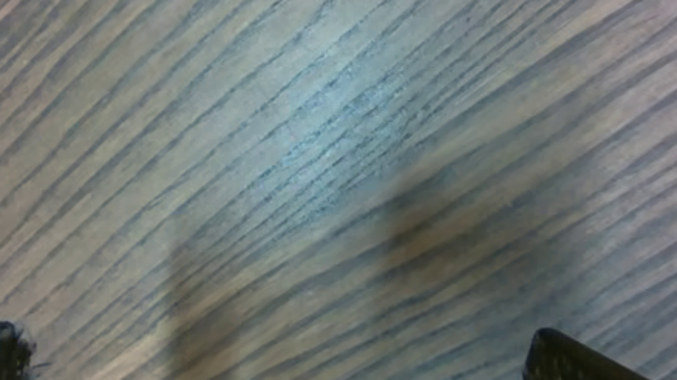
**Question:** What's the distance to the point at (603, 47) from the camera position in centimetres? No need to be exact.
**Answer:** 14

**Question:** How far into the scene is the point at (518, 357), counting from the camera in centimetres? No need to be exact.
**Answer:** 15

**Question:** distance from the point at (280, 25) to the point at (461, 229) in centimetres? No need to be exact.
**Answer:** 8

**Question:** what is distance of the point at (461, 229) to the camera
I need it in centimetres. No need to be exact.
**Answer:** 15

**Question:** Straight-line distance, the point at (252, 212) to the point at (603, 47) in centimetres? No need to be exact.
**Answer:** 11

